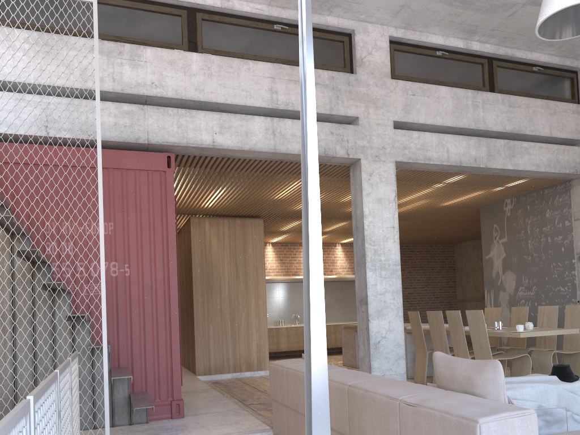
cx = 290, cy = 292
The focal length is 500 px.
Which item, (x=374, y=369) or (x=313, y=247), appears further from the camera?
(x=374, y=369)

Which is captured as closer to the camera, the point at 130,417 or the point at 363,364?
the point at 130,417

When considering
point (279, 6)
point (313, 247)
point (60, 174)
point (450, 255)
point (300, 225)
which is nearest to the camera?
point (313, 247)

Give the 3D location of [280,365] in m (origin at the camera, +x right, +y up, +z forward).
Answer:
(-0.09, -0.67, 4.61)

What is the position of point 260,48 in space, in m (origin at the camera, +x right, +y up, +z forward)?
(-0.37, 3.09, 6.29)

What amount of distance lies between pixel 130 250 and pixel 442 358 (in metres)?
3.94

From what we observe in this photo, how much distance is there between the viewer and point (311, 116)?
2.16m

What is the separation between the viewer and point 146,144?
224 inches

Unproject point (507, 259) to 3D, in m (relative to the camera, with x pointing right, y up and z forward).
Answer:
(4.23, 0.65, 9.67)

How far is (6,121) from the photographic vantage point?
518cm

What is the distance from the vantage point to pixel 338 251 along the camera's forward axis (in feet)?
49.7

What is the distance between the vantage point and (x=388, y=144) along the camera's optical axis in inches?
265

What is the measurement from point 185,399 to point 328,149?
392cm

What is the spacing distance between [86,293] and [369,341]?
349 centimetres

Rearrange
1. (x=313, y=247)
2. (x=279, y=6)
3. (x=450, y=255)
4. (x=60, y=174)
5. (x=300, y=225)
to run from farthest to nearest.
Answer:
(x=450, y=255), (x=300, y=225), (x=279, y=6), (x=60, y=174), (x=313, y=247)

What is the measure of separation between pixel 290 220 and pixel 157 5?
563 centimetres

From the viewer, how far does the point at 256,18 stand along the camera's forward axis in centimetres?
627

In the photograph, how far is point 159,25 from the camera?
5.87 meters

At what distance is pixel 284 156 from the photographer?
20.8 feet

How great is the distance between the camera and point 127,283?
5626mm

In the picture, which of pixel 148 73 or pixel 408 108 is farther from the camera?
pixel 408 108

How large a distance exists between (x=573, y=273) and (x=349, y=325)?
435 cm

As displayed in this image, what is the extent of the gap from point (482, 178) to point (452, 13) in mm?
2483
